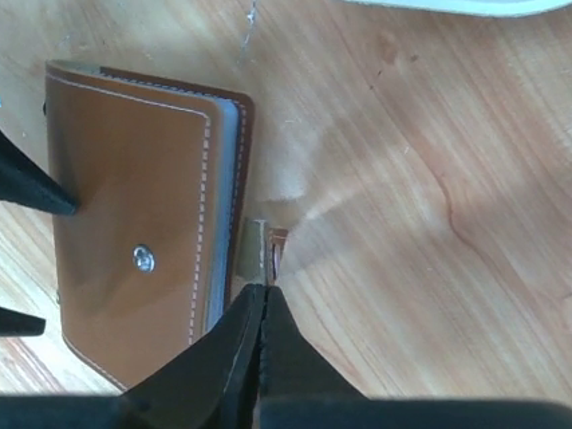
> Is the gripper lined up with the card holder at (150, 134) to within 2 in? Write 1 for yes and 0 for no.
1
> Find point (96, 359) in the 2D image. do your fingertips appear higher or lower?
higher
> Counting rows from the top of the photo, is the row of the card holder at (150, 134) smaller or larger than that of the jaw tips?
smaller
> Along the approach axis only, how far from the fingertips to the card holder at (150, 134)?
0.04 m
